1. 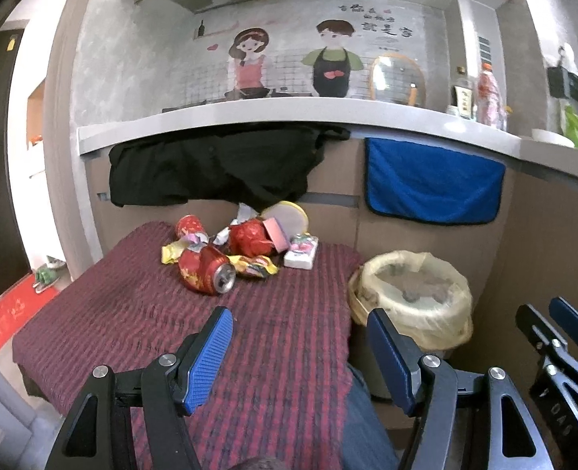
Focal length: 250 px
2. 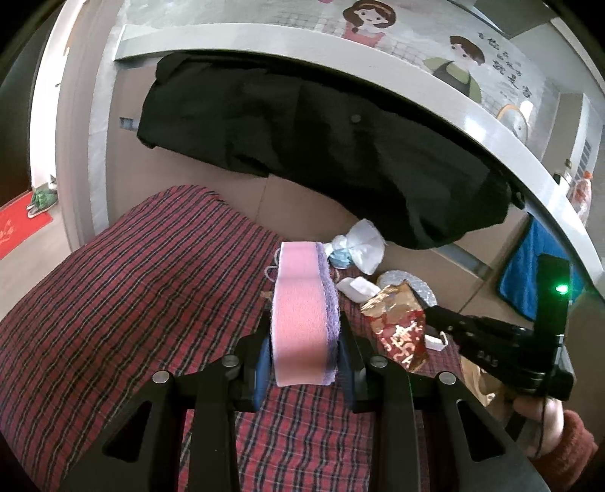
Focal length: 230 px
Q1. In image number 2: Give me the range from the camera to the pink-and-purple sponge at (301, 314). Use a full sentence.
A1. From where the picture was taken, the pink-and-purple sponge at (301, 314) is about 96 mm away.

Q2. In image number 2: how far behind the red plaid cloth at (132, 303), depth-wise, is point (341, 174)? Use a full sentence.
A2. Seen from the camera, point (341, 174) lies further off than the red plaid cloth at (132, 303) by about 101 mm.

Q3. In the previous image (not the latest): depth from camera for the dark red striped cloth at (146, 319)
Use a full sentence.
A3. The scene depth at the dark red striped cloth at (146, 319) is 332 mm.

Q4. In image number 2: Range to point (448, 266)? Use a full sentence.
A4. Point (448, 266) lies at roughly 356 mm from the camera.

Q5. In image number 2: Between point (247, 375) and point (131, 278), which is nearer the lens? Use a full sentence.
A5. Between point (131, 278) and point (247, 375), the one closer to the camera is point (247, 375).

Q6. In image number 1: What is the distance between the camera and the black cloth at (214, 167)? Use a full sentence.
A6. The scene depth at the black cloth at (214, 167) is 544 mm.

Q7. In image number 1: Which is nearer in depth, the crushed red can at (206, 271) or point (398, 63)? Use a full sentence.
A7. Of point (398, 63) and the crushed red can at (206, 271), the one nearer the lens is the crushed red can at (206, 271).

